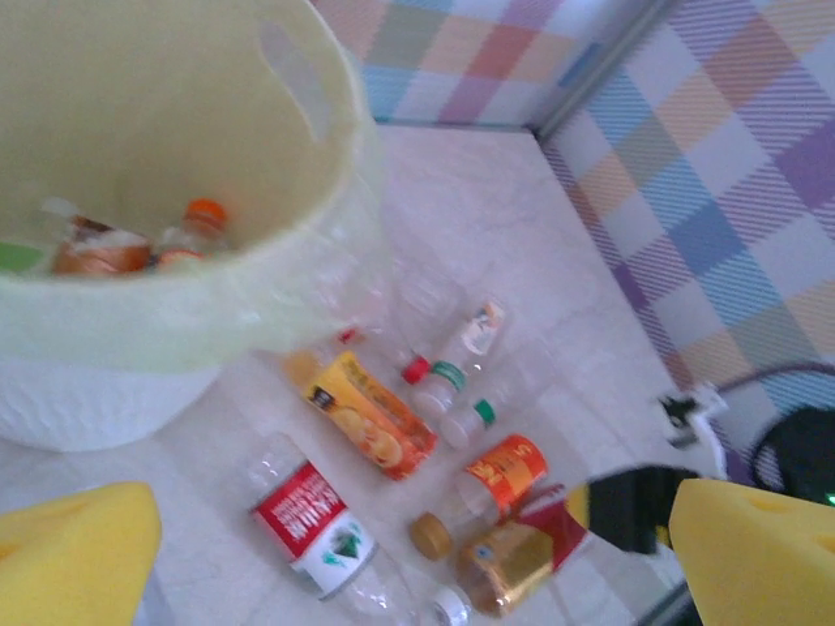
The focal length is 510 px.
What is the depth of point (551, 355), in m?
0.684
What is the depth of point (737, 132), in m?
0.725
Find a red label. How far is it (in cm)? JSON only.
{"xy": [300, 509], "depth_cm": 39.3}
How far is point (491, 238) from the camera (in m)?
0.742
